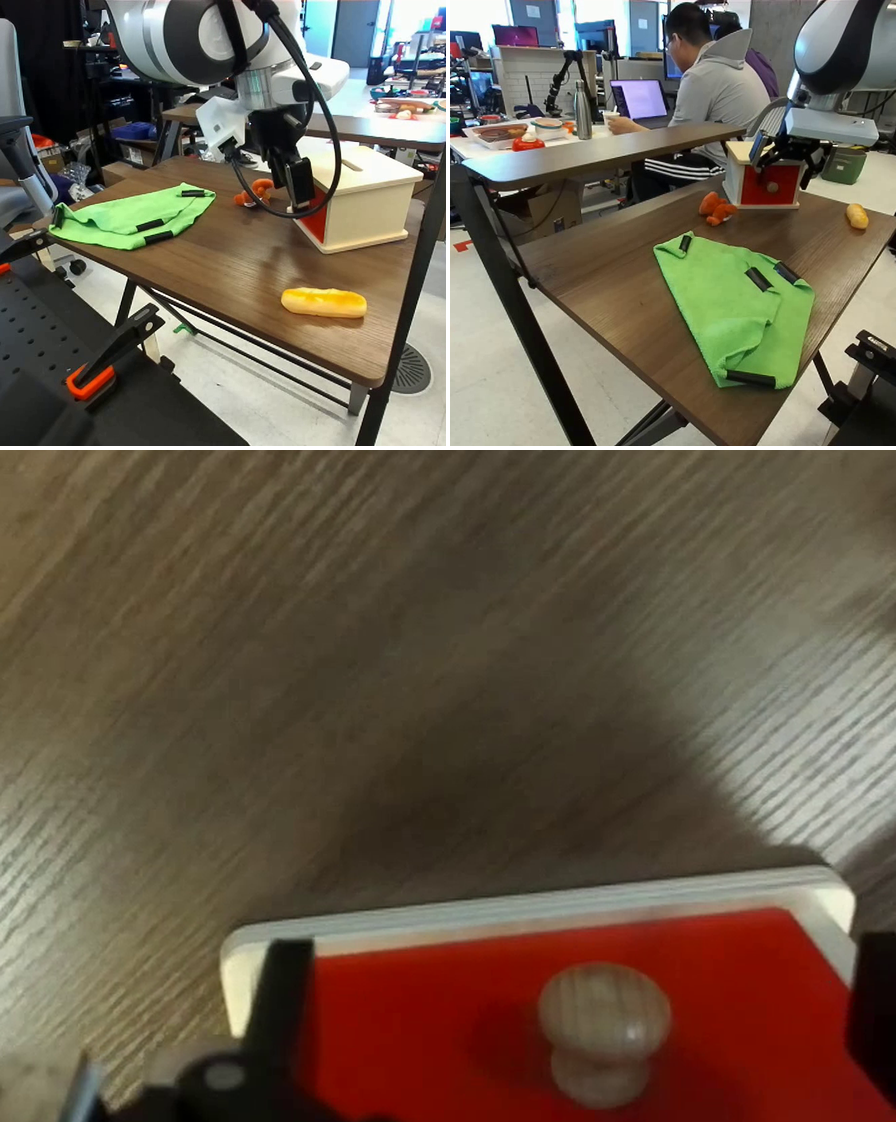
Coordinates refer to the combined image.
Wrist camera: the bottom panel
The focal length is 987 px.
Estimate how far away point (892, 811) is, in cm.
22.5
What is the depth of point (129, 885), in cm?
21.9
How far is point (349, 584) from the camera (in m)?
0.185
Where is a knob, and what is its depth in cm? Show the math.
Location: (605, 1016)
Edges: (605, 964), (605, 1109)
Span in the image = 1109 - 964 = 145 px
Actual span ≈ 2.5 cm
Depth = focal length · actual span / span in the image = 987 · 2.5 / 145 = 17.0 cm
